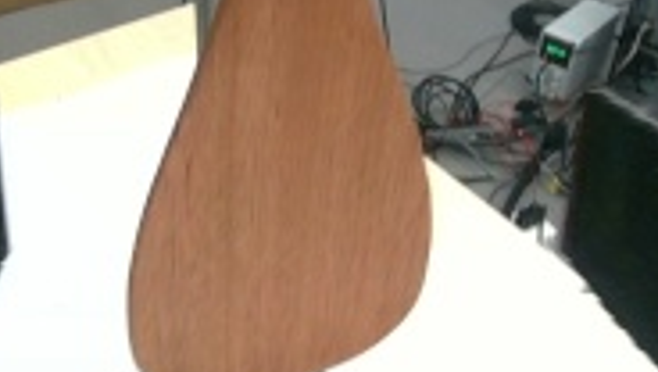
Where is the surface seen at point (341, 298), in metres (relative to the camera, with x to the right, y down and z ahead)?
(0.002, 0.025, 0.183)

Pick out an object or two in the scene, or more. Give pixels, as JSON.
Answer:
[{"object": "spatula blade", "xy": [287, 180]}]

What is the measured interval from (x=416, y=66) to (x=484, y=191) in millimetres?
453

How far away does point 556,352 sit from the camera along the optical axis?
0.448 metres

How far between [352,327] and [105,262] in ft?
1.028

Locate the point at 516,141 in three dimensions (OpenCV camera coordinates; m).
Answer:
(0.377, -0.096, 1.678)

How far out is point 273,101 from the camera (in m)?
0.152

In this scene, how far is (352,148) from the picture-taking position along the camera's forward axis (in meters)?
0.164

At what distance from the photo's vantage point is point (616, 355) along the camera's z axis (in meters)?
0.450

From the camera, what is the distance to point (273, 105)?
0.500ft

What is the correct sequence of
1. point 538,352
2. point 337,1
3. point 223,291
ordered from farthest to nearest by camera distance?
point 538,352 → point 223,291 → point 337,1

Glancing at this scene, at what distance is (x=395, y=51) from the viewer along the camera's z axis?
6.357 ft

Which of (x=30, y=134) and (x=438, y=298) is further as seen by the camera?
(x=30, y=134)

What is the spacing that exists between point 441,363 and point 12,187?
29.8cm

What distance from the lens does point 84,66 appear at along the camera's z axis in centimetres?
64.1

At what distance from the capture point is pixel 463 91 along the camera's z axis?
1.767 m

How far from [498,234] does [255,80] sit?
1.274ft
